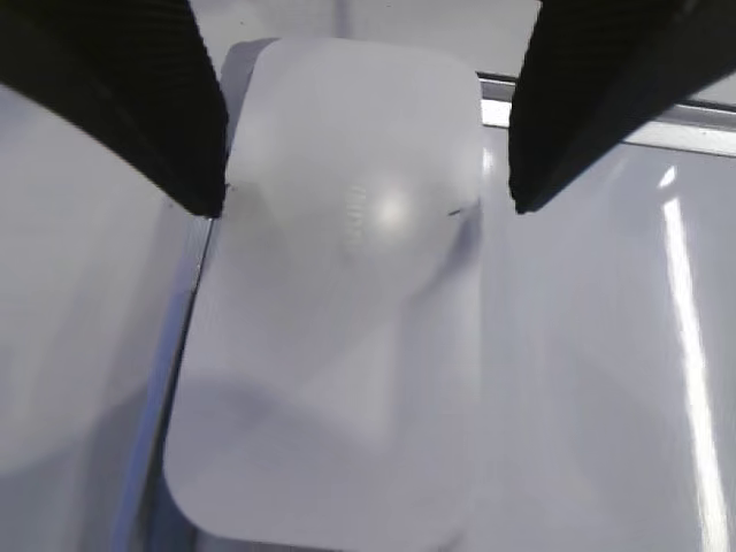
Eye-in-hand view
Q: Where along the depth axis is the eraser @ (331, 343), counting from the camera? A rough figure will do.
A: 119 millimetres.
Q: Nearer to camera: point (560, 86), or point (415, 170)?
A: Point (560, 86).
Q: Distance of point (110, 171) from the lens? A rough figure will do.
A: 182 millimetres.
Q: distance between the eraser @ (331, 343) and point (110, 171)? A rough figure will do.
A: 109 millimetres.
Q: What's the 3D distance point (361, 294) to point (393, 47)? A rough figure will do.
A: 78 millimetres.
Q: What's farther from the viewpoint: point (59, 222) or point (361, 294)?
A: Point (59, 222).
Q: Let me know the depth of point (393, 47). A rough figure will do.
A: 158 millimetres.
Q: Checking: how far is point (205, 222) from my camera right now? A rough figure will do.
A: 166 millimetres.
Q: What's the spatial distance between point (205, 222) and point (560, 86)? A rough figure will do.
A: 108 millimetres.
